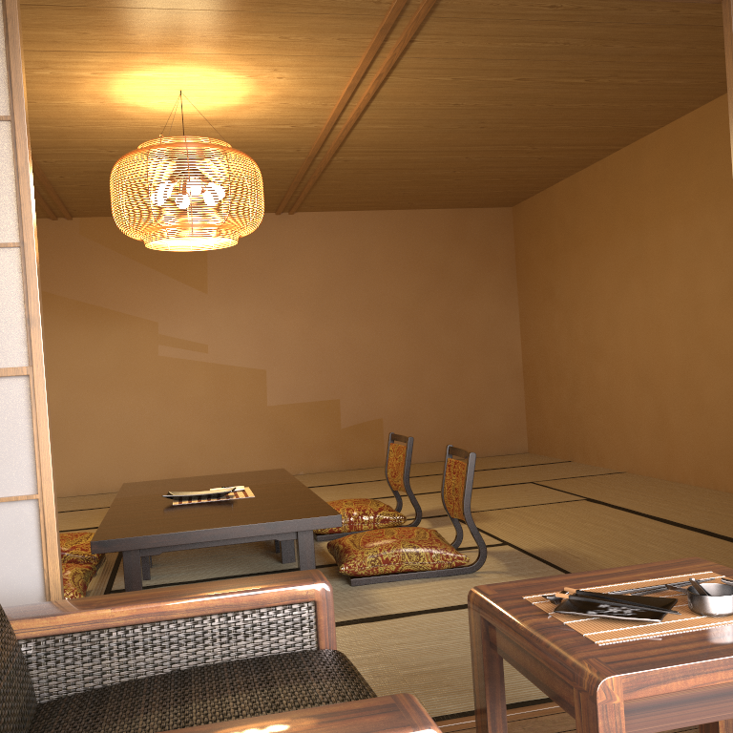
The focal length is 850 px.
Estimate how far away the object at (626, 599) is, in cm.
146.4
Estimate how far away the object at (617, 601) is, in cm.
144.3
